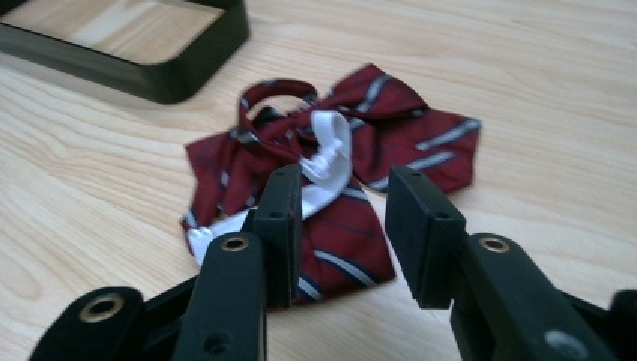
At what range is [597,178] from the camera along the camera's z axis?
16.3 centimetres

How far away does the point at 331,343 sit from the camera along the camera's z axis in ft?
0.42

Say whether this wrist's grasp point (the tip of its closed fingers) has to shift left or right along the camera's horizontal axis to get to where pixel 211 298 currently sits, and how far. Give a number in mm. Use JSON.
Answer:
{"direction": "left", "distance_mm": 27}

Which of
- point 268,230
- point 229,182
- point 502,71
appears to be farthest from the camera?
point 502,71

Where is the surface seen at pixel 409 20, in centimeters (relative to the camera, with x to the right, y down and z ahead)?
(6.9, -12.1, 24.6)

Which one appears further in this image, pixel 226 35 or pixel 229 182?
pixel 226 35

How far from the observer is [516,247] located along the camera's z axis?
0.218ft

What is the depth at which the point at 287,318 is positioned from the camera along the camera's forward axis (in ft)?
0.44

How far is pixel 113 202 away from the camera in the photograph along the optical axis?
168 mm

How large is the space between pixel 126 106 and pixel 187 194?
87 millimetres

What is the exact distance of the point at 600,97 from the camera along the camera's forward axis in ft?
0.64

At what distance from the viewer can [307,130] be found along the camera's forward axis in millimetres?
170

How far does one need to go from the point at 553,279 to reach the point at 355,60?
0.548 ft

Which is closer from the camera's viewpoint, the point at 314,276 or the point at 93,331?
the point at 93,331

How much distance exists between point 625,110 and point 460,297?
19.8 cm

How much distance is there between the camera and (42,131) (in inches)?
7.81

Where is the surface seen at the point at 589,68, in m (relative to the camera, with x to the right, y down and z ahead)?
(0.174, -0.071, 0.208)

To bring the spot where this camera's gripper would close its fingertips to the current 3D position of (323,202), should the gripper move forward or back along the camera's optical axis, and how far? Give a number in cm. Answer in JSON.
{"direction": "forward", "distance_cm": 3.6}

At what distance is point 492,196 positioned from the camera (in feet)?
0.53

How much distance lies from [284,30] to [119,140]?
5.48 inches

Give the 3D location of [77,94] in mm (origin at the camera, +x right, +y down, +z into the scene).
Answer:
(-161, -57, 216)

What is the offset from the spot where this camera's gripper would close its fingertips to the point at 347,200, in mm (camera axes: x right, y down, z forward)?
(5, 3, 43)

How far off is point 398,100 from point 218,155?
0.327 feet

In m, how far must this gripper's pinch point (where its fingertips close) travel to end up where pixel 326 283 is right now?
0.04

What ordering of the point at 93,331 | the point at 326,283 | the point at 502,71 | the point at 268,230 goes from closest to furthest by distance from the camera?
1. the point at 93,331
2. the point at 268,230
3. the point at 326,283
4. the point at 502,71

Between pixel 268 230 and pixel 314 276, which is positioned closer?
pixel 268 230

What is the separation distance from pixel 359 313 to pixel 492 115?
0.14 m
